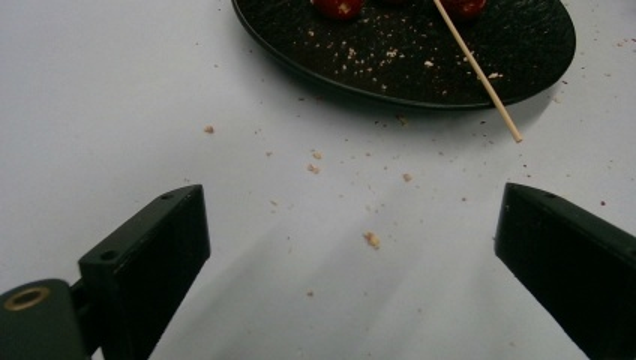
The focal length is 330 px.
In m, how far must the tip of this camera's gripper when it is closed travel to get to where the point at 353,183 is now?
0.035

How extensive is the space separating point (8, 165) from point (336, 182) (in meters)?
0.142

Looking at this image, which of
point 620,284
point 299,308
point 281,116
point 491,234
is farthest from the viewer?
point 281,116

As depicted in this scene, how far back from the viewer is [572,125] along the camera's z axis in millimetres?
180

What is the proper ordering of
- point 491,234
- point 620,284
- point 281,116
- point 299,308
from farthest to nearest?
point 281,116 → point 491,234 → point 299,308 → point 620,284

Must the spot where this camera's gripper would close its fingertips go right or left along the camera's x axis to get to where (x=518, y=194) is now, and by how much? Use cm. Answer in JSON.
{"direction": "right", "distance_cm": 4.3}

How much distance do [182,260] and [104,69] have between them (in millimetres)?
149

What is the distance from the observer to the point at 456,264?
13.0 cm

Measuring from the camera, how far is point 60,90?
6.48 inches

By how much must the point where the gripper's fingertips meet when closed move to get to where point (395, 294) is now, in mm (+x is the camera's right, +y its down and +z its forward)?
(19, 36, 8)

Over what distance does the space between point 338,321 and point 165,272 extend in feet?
0.218

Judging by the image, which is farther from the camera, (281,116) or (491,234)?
(281,116)

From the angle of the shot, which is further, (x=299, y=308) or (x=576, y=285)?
(x=299, y=308)

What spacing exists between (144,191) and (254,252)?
55mm

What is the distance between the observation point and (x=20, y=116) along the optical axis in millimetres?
154

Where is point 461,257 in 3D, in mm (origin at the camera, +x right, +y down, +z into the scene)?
(58, 31, 132)

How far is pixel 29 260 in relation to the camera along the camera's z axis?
11.9 centimetres

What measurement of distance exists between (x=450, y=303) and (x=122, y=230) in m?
0.111

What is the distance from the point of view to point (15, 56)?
17.5 cm

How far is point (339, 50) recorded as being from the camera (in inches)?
7.08

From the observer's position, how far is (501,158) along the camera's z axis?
0.533 ft

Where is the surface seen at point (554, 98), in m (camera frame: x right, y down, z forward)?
(0.140, -0.049, 0.191)

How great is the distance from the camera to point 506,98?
154 mm

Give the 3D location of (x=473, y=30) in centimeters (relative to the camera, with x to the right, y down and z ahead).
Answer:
(9.9, -9.6, 20.6)

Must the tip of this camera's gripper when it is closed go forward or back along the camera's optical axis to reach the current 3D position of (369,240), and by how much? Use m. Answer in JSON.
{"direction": "forward", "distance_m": 0.020}

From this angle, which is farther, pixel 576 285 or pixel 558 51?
pixel 558 51

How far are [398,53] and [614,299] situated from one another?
6.25 inches
